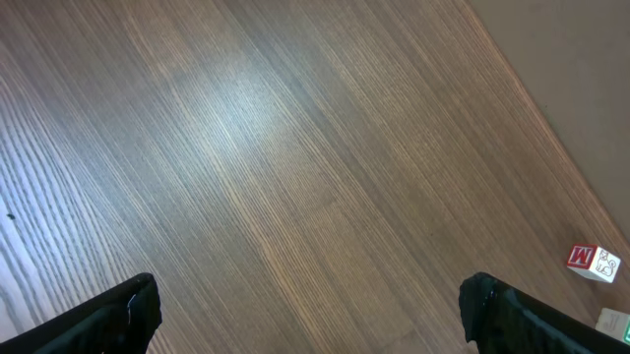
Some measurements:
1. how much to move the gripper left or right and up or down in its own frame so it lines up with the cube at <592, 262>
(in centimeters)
It's 30.5cm to the right and 16.4cm down.
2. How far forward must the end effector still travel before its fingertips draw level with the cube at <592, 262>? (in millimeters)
The cube at <592, 262>: 202mm.
